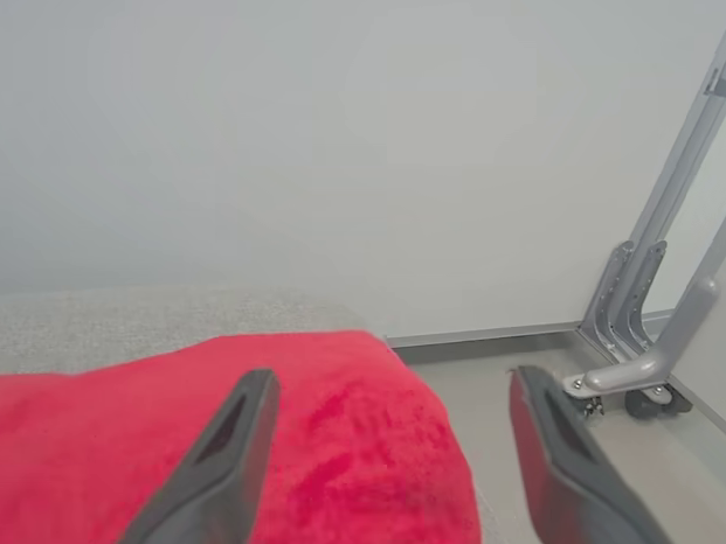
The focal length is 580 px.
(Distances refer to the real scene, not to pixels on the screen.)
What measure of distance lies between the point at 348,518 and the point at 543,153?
0.704 meters

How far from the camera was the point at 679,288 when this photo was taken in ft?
3.112

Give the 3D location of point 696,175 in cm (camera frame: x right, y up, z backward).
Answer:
(51.1, 14.8, -87.7)

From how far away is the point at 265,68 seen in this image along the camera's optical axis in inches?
24.12

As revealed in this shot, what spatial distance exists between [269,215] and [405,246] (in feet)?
0.624

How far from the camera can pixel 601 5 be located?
2.287ft

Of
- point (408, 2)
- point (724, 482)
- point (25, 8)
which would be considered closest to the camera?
point (25, 8)

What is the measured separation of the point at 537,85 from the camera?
0.722m

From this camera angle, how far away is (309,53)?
2.034ft

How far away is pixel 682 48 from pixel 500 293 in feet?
1.323

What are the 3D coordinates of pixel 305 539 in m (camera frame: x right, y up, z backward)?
(-0.016, -0.072, -0.148)

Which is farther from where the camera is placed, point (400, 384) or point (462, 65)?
point (462, 65)

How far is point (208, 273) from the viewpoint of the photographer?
0.704 m

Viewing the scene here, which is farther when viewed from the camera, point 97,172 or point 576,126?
point 576,126

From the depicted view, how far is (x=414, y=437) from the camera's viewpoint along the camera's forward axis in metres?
0.170

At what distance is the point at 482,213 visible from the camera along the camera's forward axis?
79.3cm

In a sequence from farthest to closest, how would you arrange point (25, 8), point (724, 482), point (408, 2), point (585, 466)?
point (724, 482) → point (408, 2) → point (25, 8) → point (585, 466)

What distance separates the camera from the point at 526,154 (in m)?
0.768

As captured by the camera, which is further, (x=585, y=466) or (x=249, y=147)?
(x=249, y=147)

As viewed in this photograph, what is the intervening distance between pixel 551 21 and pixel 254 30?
1.121ft

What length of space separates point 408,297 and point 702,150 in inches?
18.67

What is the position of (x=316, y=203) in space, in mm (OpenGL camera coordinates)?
(-56, 80, -705)

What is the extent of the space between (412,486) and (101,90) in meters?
0.543
